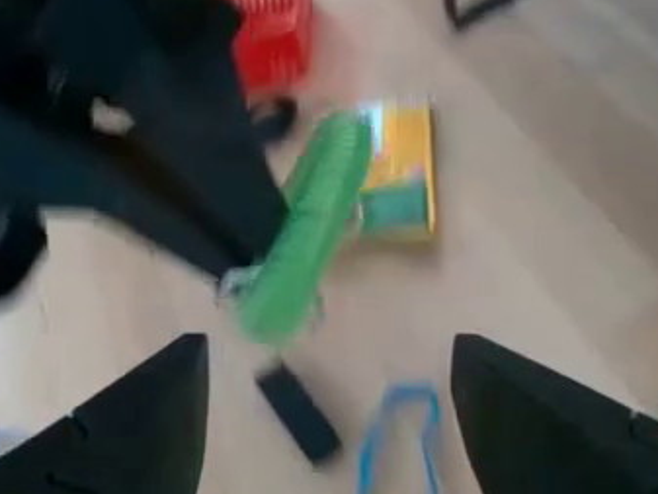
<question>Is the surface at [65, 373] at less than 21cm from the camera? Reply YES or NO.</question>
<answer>NO.</answer>
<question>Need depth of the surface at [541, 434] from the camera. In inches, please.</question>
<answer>About 3.1in.</answer>
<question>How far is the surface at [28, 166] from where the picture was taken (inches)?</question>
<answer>About 5.5in.</answer>
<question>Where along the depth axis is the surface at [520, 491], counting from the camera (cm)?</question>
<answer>About 8.5cm.</answer>
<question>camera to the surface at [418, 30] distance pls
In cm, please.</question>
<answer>About 45.1cm.</answer>
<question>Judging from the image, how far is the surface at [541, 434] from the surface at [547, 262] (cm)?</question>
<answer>About 27.0cm.</answer>
